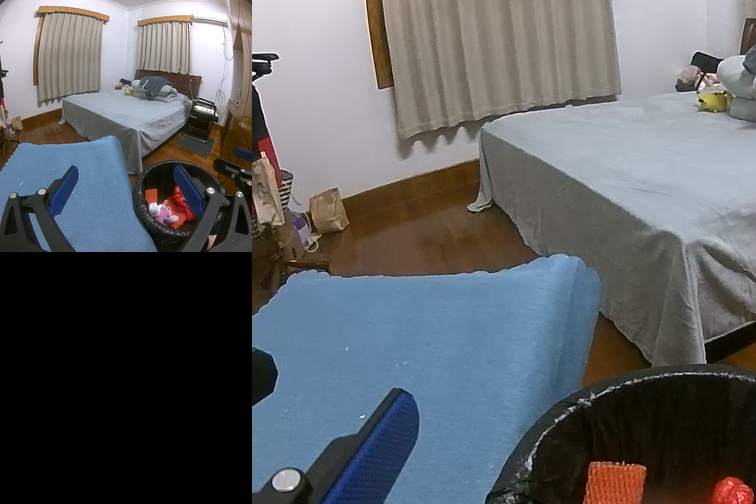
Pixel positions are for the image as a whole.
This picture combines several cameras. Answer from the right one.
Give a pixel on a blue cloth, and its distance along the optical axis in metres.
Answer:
(425, 349), 0.531 metres

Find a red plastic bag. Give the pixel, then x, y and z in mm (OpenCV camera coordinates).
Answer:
(728, 502), at (202, 240, 301)

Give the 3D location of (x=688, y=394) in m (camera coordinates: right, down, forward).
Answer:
(0.180, 0.143, 0.370)

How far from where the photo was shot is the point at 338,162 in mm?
2559

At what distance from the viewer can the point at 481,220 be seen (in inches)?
89.62

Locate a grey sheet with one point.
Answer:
[692,186]

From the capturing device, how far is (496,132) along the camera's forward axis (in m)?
2.087

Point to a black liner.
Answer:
(535, 438)

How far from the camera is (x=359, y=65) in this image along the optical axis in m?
2.343

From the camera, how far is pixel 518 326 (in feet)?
1.767

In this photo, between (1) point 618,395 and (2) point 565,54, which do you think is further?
(2) point 565,54

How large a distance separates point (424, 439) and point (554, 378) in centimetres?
17.0

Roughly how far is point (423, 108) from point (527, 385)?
7.838 ft

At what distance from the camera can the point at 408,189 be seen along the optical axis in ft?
8.901

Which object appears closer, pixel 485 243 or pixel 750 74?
pixel 750 74

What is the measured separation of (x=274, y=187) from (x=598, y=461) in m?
1.939

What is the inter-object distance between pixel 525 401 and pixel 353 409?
0.691ft

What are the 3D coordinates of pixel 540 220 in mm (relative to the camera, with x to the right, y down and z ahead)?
(146, -125, 1679)

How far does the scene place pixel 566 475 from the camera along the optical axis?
35.8 cm

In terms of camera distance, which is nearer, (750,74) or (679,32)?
(750,74)

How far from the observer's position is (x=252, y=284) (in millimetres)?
1938
